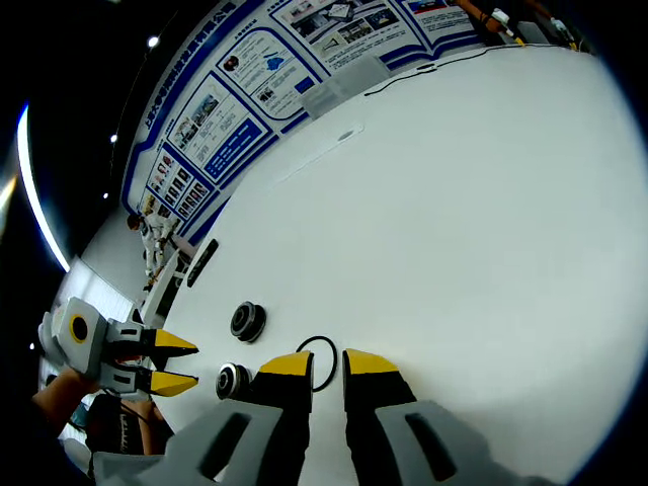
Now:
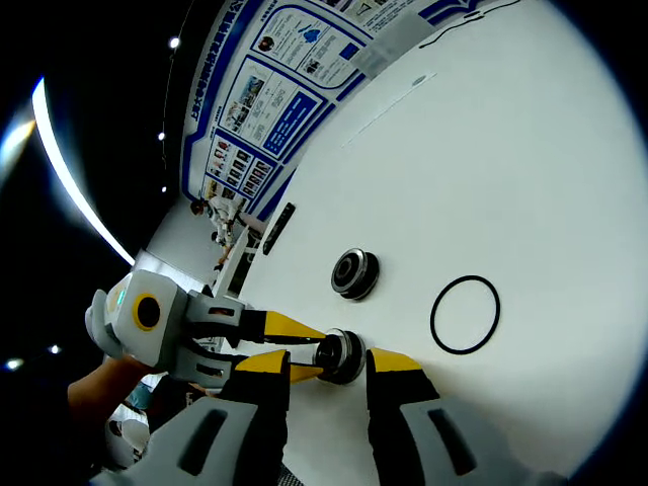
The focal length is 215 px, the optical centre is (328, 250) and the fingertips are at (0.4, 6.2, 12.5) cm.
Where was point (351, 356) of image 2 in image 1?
[239, 385]
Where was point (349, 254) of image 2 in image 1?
[243, 306]
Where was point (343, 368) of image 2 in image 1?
[233, 395]
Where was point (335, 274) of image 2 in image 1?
[233, 321]
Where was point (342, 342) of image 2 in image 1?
[234, 374]
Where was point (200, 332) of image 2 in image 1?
[118, 351]
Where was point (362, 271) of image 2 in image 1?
[251, 321]
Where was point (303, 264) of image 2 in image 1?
[215, 304]
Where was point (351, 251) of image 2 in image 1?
[245, 304]
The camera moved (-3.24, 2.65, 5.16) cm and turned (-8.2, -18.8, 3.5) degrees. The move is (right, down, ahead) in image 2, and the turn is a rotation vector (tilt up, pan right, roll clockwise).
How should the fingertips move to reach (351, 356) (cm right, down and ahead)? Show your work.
In image 1: (239, 385)
Lens distortion: too large to triangulate
Depth: about 13.4 cm
Right of the camera: about 1.6 cm
Down from the camera: about 7.2 cm
From the fingertips = (right, down, depth) - fingertips = (1.6, 7.2, 13.4) - (0.4, 6.2, 12.5) = (1.2, 1.0, 0.9) cm
Between the fingers? maybe
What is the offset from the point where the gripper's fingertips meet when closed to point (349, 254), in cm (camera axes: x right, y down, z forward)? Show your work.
In image 1: (243, 306)
Lens distortion: too large to triangulate
Depth: about 18.6 cm
Right of the camera = (x - centre x) * depth / focal length = (349 - 328) * 18.6 / 215 = 1.8 cm
Down from the camera = (y - centre y) * depth / focal length = (254 - 250) * 18.6 / 215 = 0.3 cm
From the fingertips = (right, down, depth) - fingertips = (1.8, 0.3, 18.6) - (0.4, 6.2, 12.5) = (1.4, -5.9, 6.1) cm
Between the fingers? no
